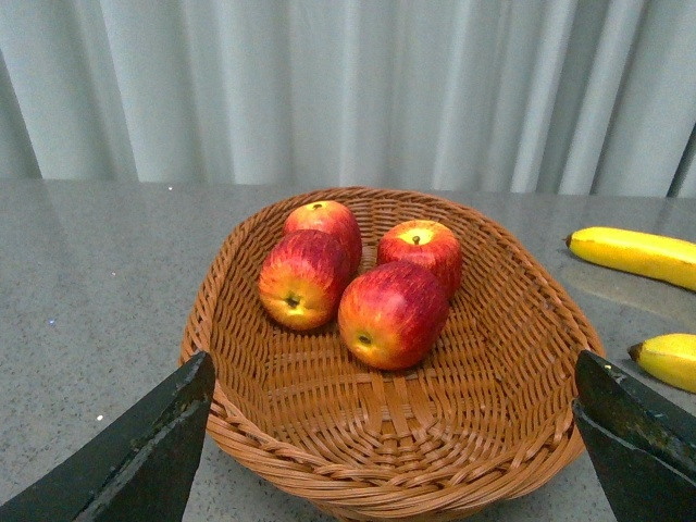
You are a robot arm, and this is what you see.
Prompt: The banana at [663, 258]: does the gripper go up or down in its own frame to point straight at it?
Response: It's down in the gripper's frame.

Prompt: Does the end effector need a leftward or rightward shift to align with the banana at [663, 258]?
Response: Hmm, right.

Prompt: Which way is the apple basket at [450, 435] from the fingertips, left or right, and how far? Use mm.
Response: From here, 51mm right.

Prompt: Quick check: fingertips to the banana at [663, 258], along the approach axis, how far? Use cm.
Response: Something like 28.8cm.

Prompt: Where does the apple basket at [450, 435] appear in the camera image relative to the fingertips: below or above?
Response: In the camera image, the apple basket at [450, 435] is below the fingertips.

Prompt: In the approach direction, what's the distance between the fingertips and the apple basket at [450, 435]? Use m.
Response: 0.090m forward.

